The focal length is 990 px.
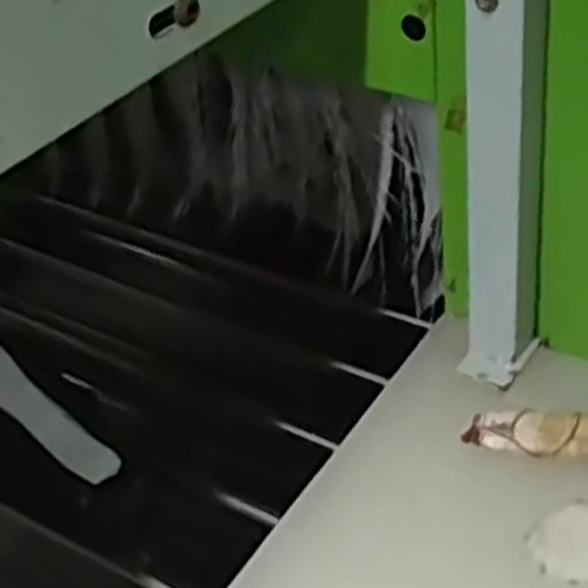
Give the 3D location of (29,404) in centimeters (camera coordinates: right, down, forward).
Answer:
(-15.6, 6.5, 61.9)

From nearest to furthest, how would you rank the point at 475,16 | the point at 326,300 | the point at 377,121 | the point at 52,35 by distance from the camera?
the point at 52,35 < the point at 475,16 < the point at 377,121 < the point at 326,300

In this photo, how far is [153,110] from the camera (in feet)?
2.299

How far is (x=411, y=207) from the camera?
2.119 ft

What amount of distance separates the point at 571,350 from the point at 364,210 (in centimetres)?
16.1

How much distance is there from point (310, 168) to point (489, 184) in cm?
17.2

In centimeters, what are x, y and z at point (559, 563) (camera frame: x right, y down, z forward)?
(12.8, 13.0, 47.8)

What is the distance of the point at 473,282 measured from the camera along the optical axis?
0.566 meters

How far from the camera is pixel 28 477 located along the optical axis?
0.612 m

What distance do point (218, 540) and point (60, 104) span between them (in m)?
0.307

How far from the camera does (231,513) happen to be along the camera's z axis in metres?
0.607

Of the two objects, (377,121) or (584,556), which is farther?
(377,121)

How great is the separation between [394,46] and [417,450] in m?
0.220

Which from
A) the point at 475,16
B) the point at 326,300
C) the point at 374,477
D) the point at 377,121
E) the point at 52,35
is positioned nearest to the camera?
the point at 52,35

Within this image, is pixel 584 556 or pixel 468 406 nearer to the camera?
pixel 584 556

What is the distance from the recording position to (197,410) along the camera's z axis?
2.140 ft

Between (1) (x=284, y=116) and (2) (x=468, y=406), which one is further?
(1) (x=284, y=116)

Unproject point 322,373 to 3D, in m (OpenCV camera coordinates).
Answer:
(0.020, 0.055, 0.693)

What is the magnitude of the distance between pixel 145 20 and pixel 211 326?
1.141 ft

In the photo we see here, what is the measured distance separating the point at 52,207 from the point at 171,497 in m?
0.299

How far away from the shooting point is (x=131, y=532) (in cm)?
58.5

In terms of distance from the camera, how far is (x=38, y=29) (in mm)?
351

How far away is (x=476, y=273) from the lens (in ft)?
1.842
